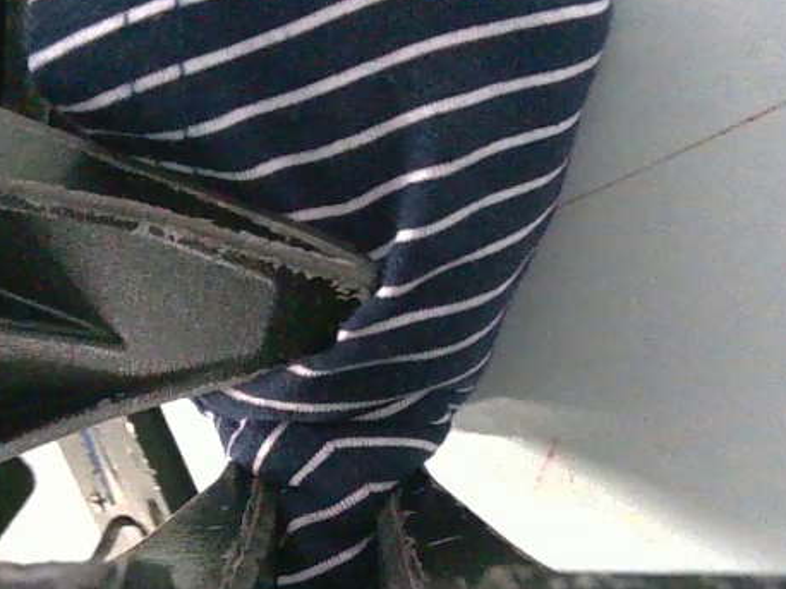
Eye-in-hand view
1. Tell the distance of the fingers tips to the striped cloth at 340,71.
3.1 inches.
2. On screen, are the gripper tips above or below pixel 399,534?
Above.
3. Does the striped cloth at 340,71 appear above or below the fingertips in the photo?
Above.
